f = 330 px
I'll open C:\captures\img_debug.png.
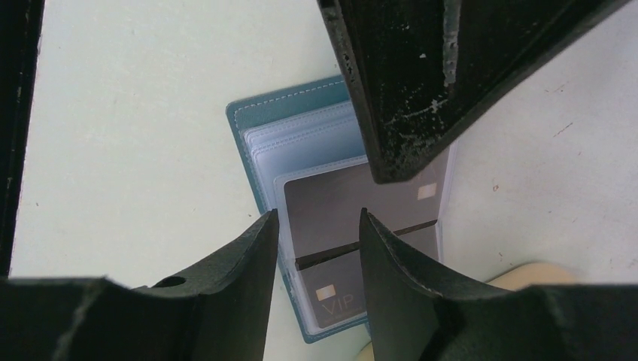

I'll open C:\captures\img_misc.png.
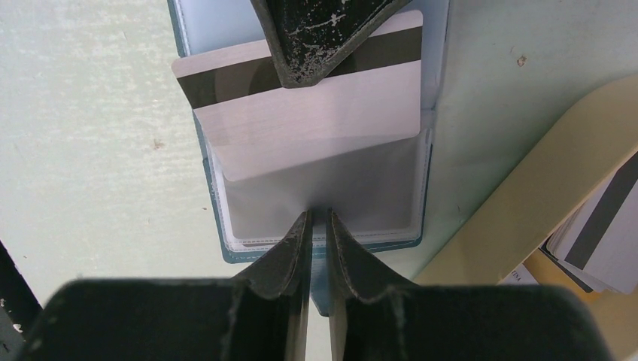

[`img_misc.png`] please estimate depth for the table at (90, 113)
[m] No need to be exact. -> The depth is 0.13 meters.
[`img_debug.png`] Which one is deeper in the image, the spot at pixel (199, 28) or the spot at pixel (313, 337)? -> The spot at pixel (313, 337) is further.
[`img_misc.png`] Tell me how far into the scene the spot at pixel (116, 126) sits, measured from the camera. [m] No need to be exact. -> I'd estimate 0.14 meters.
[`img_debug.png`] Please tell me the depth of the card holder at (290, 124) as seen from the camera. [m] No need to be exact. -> Roughly 0.15 meters from the viewpoint.
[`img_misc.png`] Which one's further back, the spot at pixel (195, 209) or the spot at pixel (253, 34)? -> The spot at pixel (195, 209).
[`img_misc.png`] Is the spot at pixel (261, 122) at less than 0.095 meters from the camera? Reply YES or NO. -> NO
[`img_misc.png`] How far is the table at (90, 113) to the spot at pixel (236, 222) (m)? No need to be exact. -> Somewhere around 0.08 meters.
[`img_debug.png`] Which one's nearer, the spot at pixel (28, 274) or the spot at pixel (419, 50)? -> Closer: the spot at pixel (419, 50)
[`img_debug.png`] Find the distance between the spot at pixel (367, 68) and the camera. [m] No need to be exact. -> I'd say 0.08 meters.
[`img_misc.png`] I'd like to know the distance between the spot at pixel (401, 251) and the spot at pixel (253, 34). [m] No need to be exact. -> Straight line: 0.13 meters.
